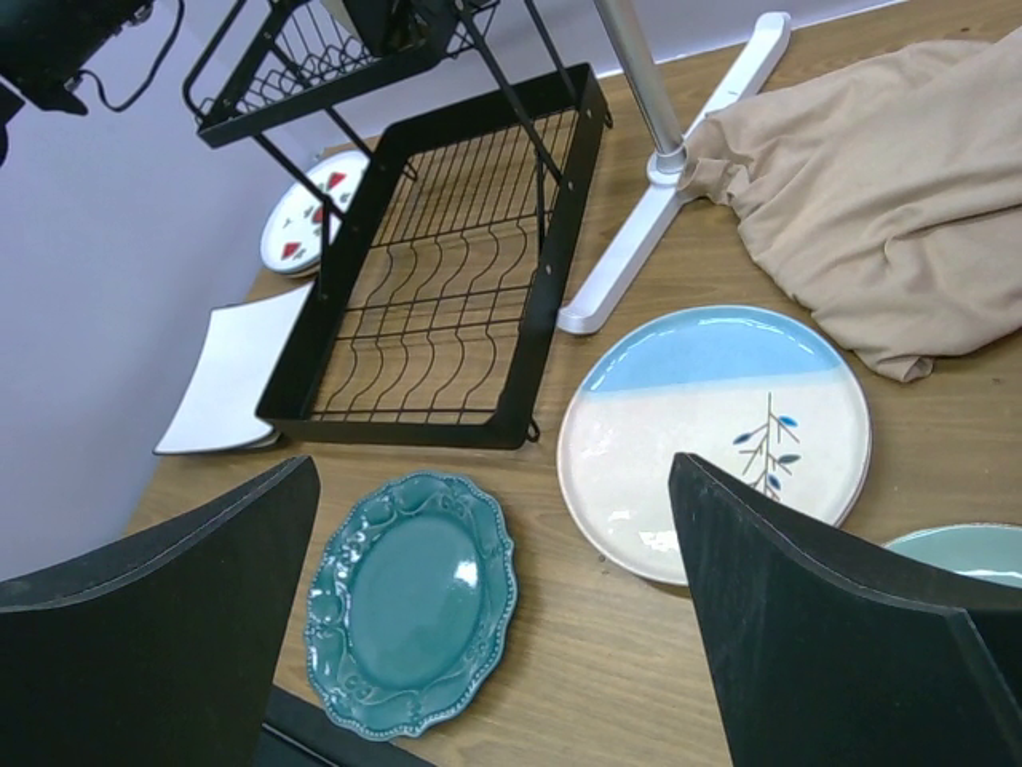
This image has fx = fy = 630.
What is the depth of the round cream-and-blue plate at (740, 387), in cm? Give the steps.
Actual size ≈ 20.8 cm
Edges: (562, 493), (854, 380)
Apparent size = sqrt((854 - 562)^2 + (493 - 380)^2) = 313 px
Depth = focal length * actual size / apparent size = 630 * 20.8 / 313 = 41.9 cm
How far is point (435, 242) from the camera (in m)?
0.705
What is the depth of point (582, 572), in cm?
44.8
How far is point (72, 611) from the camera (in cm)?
6.8
